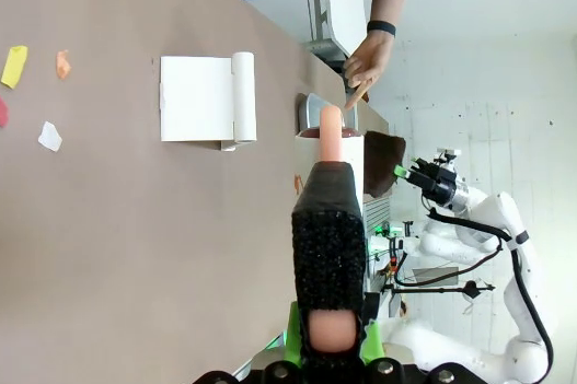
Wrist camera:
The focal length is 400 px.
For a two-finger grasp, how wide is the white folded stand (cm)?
11.2 centimetres.
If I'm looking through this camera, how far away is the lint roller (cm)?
9.2 centimetres.
